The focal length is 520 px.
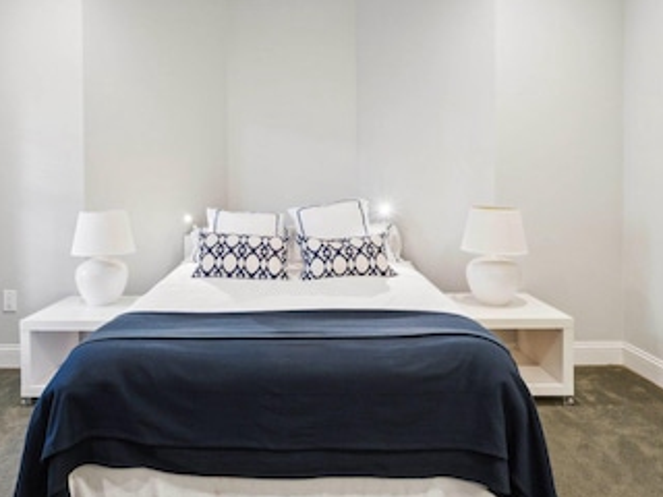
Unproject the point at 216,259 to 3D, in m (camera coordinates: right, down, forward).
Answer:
(-0.69, 0.05, 3.06)

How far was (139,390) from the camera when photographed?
178 cm

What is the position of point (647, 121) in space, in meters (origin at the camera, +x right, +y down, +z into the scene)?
(1.79, -0.75, 3.09)

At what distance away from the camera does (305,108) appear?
13.0 ft

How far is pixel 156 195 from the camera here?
349cm

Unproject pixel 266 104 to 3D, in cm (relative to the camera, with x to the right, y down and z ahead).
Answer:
(-52, -113, 393)

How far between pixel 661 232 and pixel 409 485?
7.11 ft

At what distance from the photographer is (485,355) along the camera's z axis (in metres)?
1.93

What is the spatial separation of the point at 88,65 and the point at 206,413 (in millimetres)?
2352

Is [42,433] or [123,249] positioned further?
[123,249]

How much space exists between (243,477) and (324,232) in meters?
1.71

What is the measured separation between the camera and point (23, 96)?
3.00 meters

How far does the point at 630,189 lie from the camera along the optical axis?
10.8 feet

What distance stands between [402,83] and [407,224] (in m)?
1.01

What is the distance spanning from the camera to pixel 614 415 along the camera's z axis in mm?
2834

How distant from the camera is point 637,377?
3302mm

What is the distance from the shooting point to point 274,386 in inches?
71.7

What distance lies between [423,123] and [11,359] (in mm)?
3090

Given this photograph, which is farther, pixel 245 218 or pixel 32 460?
pixel 245 218

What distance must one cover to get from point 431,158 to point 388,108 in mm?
525

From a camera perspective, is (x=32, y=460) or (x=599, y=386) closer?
(x=32, y=460)

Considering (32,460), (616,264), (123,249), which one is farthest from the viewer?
(616,264)

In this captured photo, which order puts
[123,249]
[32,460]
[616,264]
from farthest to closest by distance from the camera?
[616,264] → [123,249] → [32,460]
